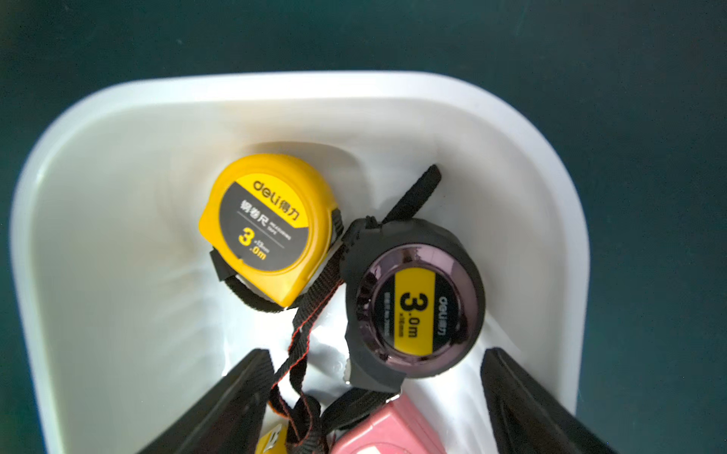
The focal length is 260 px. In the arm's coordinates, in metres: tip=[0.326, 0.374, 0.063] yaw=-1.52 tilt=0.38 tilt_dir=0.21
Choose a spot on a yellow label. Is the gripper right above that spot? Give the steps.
Yellow label: at (412, 279)
Going straight down, the gripper lands at: (371, 358)
Error right in the picture ~ 0.016 m
Error up in the picture ~ 0.030 m
Picture right, in the arm's axes = (cos(yaw), sin(yaw)) = (cos(-1.52), sin(-1.52)) = (0.051, -0.999)
Picture up, in the arm's axes = (-sin(yaw), cos(yaw)) = (0.999, 0.051)
Move = error right * picture right + error up * picture up = 0.016 * (0.051, -0.999) + 0.030 * (0.999, 0.051) = (0.031, -0.014) m
Target = tip + move = (0.326, 0.374) + (0.031, -0.014) = (0.357, 0.360) m
Length of the move = sqrt(0.031**2 + (-0.014)**2) = 0.034 m
Lined up (within 0.02 m)? 0.034 >= 0.02, so no
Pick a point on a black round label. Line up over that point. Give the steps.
Black round label: at (415, 306)
Going straight down, the gripper lands at: (371, 358)
Error right in the picture ~ 0.016 m
Error up in the picture ~ 0.020 m
Picture right, in the arm's axes = (cos(yaw), sin(yaw)) = (cos(-1.52), sin(-1.52)) = (0.051, -0.999)
Picture up, in the arm's axes = (-sin(yaw), cos(yaw)) = (0.999, 0.051)
Move = error right * picture right + error up * picture up = 0.016 * (0.051, -0.999) + 0.020 * (0.999, 0.051) = (0.021, -0.015) m
Target = tip + move = (0.326, 0.374) + (0.021, -0.015) = (0.347, 0.359) m
Length of the move = sqrt(0.021**2 + (-0.015)**2) = 0.026 m
Already lined up (within 0.02 m)? 0.026 >= 0.02, so no
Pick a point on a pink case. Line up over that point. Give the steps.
Pink case: at (395, 431)
Going straight down, the gripper lands at: (371, 358)
Error right in the picture ~ 0.010 m
Error up in the picture ~ -0.050 m
Picture right, in the arm's axes = (cos(yaw), sin(yaw)) = (cos(-1.52), sin(-1.52)) = (0.051, -0.999)
Picture up, in the arm's axes = (-sin(yaw), cos(yaw)) = (0.999, 0.051)
Move = error right * picture right + error up * picture up = 0.010 * (0.051, -0.999) + (-0.050) * (0.999, 0.051) = (-0.049, -0.013) m
Target = tip + move = (0.326, 0.374) + (-0.049, -0.013) = (0.277, 0.361) m
Length of the move = sqrt((-0.049)**2 + (-0.013)**2) = 0.051 m
Already lined up (within 0.02 m)? 0.051 >= 0.02, so no
